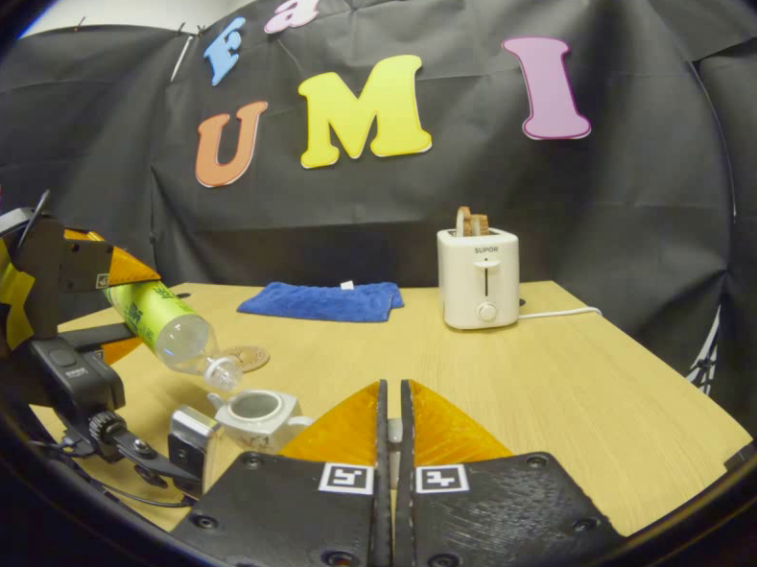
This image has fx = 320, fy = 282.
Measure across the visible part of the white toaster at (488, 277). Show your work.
Real size ≈ 12.8 cm
Edge pixels: (438, 279), (518, 277)
Size in the image = sqrt((518 - 438)^2 + (279 - 277)^2) = 80 px
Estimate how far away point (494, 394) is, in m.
0.305
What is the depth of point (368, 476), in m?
0.068
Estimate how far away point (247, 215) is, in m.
0.892
